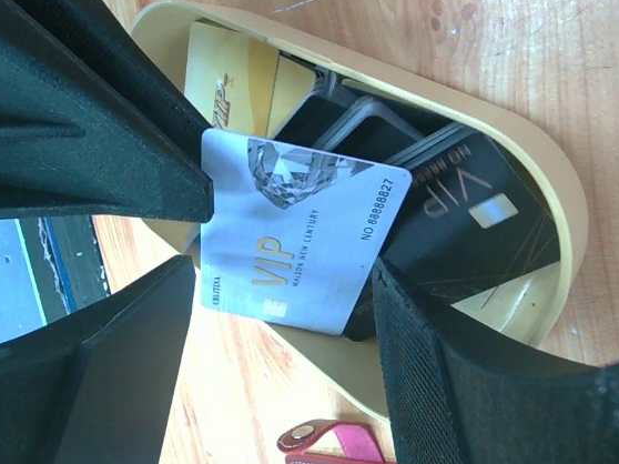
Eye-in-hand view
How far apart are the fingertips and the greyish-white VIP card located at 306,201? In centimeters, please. 3.1 cm
